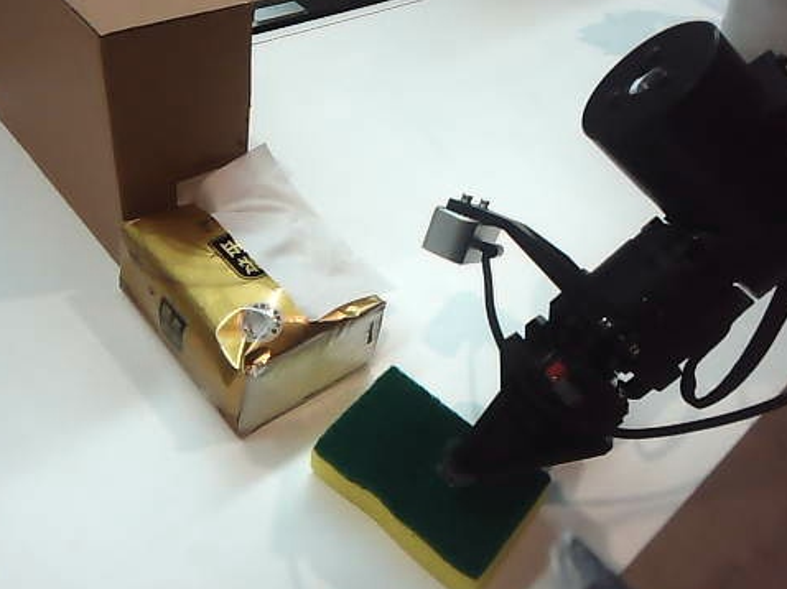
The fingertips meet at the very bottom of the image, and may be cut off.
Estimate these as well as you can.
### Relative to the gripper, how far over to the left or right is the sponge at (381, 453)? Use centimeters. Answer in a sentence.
The left/right gap between the gripper fingers and the sponge at (381, 453) measures 2.9 cm to the right.

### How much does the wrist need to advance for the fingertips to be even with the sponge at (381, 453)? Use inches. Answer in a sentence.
Measured along the approach axis, the fingertips are short of the sponge at (381, 453) by 8.9 in.

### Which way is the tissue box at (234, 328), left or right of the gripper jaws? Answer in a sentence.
To reach the tissue box at (234, 328), the hand has to go left.

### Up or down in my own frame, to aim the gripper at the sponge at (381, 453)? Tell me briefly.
It's down.

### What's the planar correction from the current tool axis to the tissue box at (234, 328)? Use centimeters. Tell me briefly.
Move 4.8 cm to the left and 14.0 cm down.

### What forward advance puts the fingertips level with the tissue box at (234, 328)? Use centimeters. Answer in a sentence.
In the pointing direction, the distance still to close between the jaws and the tissue box at (234, 328) is 26.3 cm.

